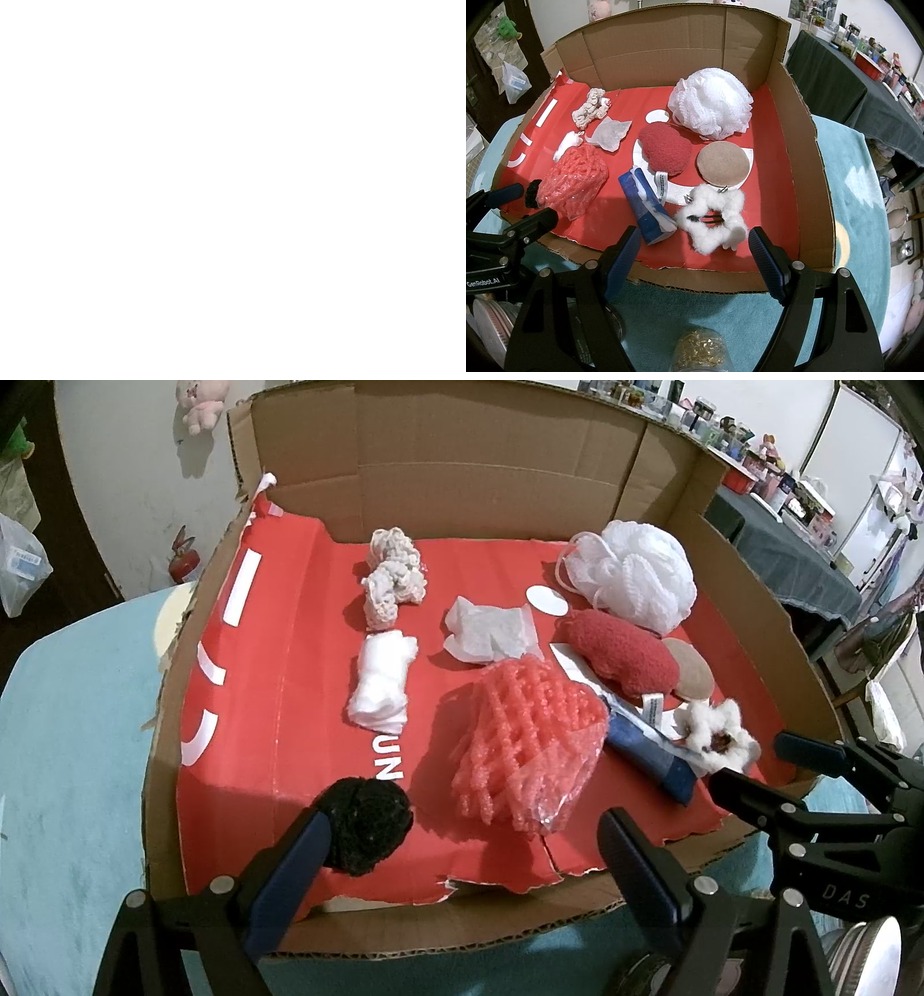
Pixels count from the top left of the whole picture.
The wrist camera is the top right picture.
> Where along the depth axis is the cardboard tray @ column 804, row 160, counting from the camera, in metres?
0.122
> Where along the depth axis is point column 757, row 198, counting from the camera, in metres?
0.165
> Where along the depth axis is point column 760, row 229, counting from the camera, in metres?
0.099
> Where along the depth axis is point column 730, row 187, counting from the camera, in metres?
0.169
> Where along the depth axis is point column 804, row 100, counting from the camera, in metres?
0.711
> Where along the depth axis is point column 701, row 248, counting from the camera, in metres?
0.132
